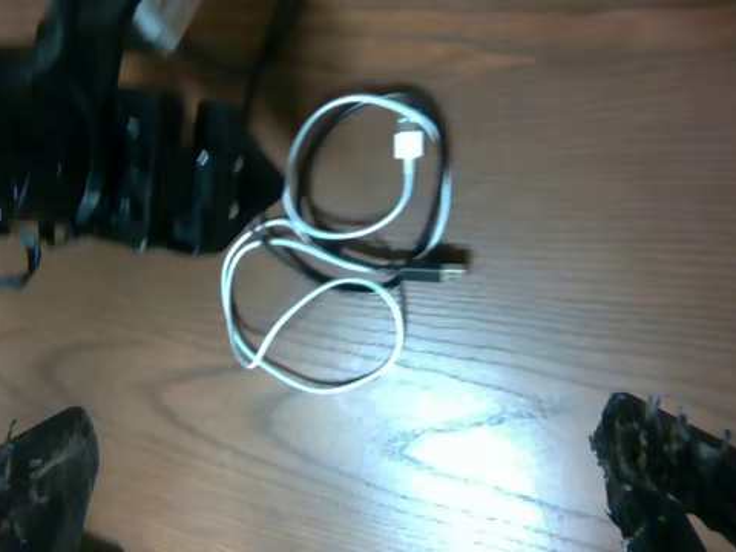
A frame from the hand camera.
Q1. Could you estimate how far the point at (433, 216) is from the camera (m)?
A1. 0.280 m

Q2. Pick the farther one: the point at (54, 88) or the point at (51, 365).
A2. The point at (51, 365)

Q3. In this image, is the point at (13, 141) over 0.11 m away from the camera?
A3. Yes

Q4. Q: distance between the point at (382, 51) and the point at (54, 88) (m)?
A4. 0.165 m

